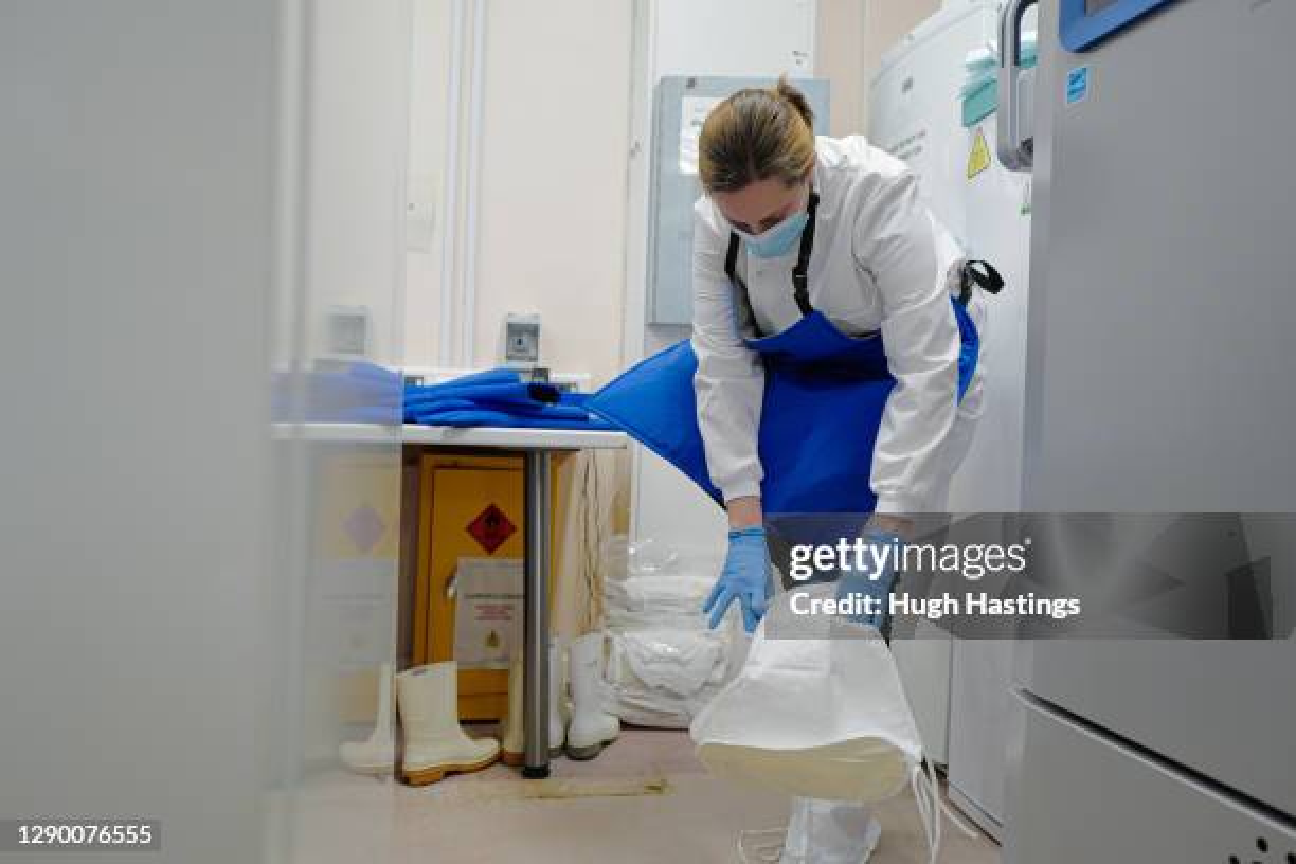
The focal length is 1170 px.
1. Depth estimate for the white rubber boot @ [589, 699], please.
102.6 inches.
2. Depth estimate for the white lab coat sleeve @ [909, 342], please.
73.3 inches.
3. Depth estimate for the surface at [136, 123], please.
29.0 inches.
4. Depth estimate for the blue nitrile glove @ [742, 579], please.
76.3 inches.
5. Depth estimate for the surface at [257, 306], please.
29.6 inches.
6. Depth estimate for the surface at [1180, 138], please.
43.1 inches.
